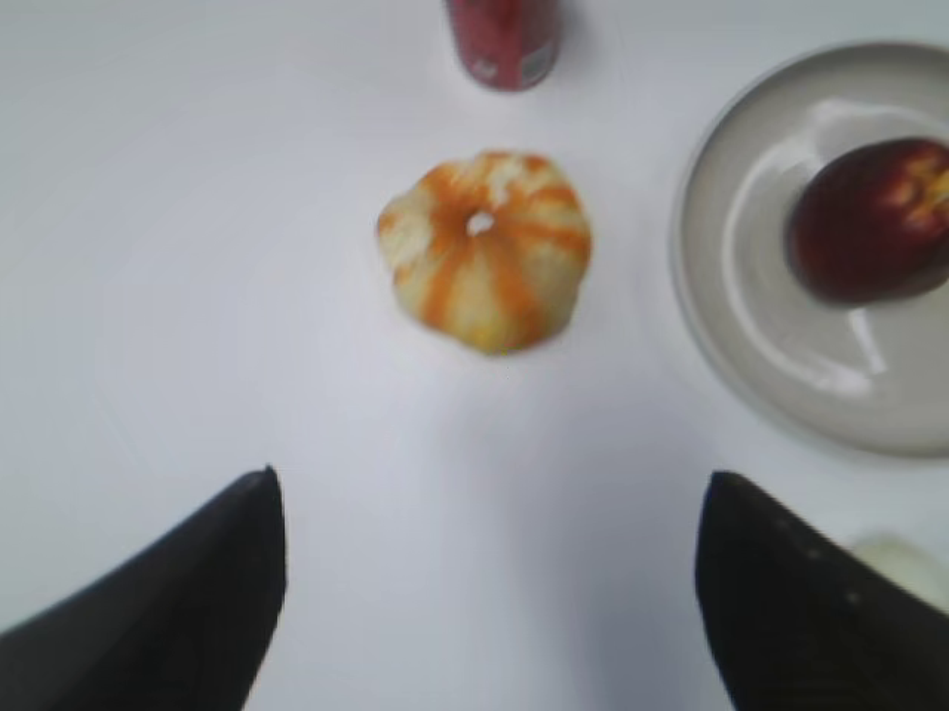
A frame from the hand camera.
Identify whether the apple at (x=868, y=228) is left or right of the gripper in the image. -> I'd say right.
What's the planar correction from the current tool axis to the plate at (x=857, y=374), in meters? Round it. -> Move the gripper 0.18 m right and 0.07 m down.
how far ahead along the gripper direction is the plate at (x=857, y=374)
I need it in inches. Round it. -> About 9 in, forward only.
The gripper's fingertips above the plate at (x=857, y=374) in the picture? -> No.
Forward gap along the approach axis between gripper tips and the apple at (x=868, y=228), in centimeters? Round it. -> About 20 cm.
